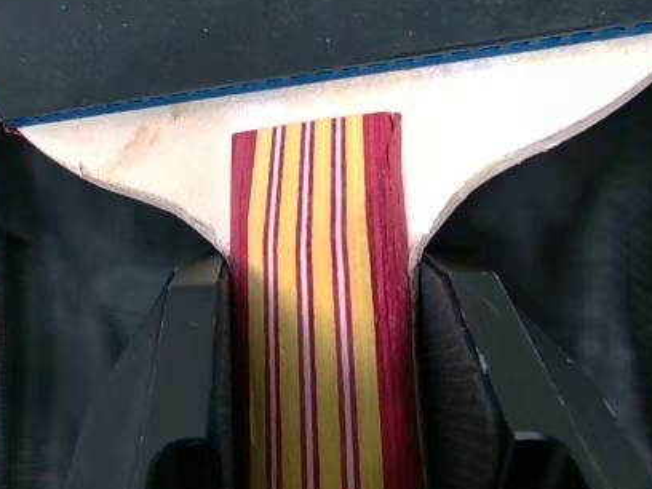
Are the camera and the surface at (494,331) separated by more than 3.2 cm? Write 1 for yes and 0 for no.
1

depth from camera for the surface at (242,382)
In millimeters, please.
81 mm

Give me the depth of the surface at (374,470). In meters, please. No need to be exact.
0.08 m

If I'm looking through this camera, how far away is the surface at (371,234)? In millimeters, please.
84 mm

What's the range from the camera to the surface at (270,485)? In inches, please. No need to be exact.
3 in

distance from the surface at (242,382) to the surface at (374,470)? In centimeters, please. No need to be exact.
2 cm

